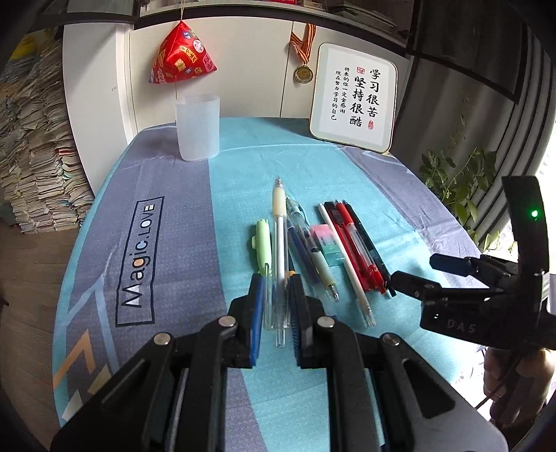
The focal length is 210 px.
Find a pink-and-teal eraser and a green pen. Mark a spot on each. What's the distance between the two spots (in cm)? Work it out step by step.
Pink-and-teal eraser: pixel (326, 239), depth: about 20.8 cm
Green pen: pixel (262, 239), depth: about 19.8 cm
Gap across the image: about 6.2 cm
Depth gap = 20.8 - 19.8 = 1.0 cm
Total distance = sqrt(gap across the image^2 + depth gap^2) = sqrt(6.2^2 + 1.0^2) = 6.3 cm
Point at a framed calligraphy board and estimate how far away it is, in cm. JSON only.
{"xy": [354, 101], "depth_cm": 38.0}
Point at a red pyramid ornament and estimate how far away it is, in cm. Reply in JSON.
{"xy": [182, 56], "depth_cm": 35.7}
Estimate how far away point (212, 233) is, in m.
0.21
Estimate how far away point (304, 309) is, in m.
0.09
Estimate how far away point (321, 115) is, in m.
0.40
